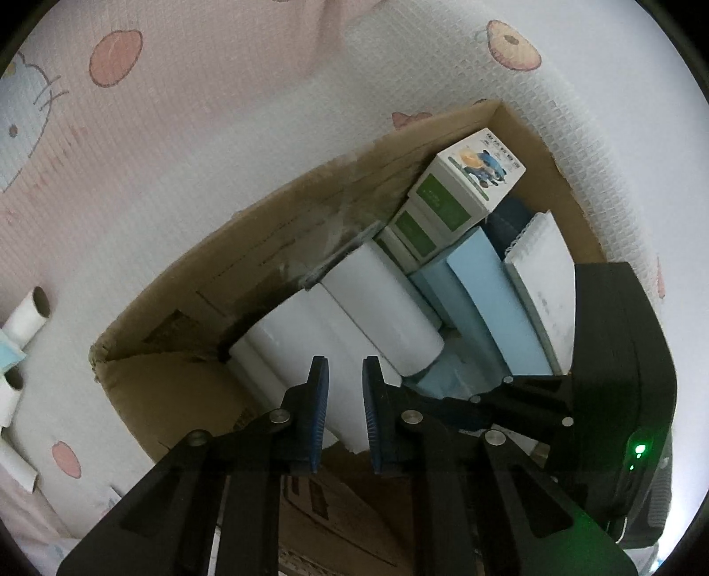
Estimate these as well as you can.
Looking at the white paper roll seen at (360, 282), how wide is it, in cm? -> 4.4 centimeters
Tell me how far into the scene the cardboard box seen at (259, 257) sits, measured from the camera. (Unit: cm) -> 11.5 centimeters
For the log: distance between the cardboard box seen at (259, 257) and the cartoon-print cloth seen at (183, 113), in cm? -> 28.5 centimeters
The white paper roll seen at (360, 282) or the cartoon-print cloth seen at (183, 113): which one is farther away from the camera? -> The cartoon-print cloth
